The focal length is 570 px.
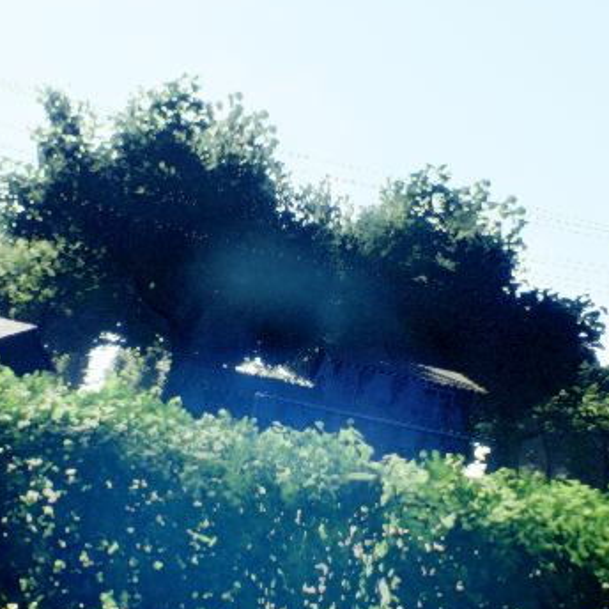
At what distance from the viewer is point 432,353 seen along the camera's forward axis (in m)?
60.5

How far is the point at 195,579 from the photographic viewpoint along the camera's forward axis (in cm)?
291

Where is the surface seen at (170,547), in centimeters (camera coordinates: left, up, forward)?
(75, -137, 308)

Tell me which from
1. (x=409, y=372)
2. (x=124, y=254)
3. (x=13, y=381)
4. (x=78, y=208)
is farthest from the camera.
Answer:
(x=78, y=208)

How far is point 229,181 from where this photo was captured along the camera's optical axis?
55308 mm

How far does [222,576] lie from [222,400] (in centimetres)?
3595

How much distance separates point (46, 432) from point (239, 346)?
59.3 m

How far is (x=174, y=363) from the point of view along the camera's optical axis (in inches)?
2389

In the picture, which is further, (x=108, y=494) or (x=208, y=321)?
(x=208, y=321)

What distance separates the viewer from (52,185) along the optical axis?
5597 centimetres

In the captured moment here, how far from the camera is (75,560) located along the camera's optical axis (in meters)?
2.81

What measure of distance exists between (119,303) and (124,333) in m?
6.35

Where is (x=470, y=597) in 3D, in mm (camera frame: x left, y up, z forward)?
(-866, -1537, 2871)

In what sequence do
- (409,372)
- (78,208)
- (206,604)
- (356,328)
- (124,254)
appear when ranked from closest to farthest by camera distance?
1. (206,604)
2. (409,372)
3. (124,254)
4. (78,208)
5. (356,328)

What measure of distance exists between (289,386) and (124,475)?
39.6 metres

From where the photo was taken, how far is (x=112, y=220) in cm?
5320

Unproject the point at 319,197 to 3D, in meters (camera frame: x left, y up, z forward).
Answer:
(-1.79, 13.06, 71.18)

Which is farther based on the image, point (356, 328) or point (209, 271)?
point (356, 328)

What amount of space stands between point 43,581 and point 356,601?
1.61 m

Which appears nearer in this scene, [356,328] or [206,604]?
[206,604]

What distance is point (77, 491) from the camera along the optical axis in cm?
292

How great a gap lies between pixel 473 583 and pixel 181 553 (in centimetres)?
164

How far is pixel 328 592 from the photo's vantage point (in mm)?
2977
